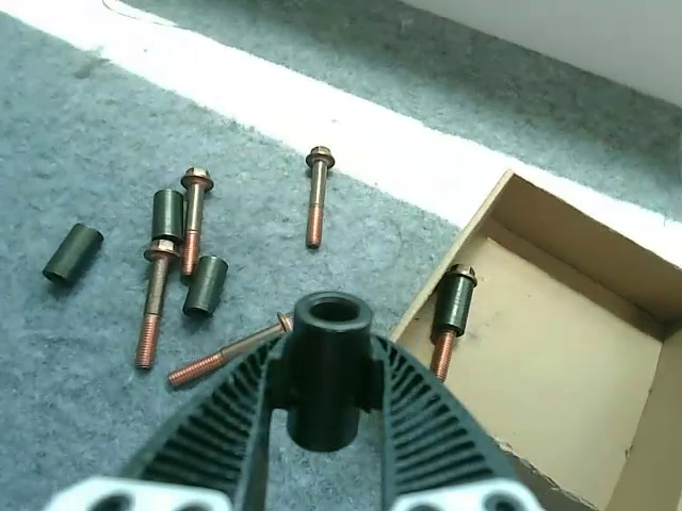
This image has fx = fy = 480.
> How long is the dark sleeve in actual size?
38 mm
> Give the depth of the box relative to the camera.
296 mm
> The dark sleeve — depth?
107 mm
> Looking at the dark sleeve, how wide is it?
21 mm
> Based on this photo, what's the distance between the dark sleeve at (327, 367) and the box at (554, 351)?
232 mm
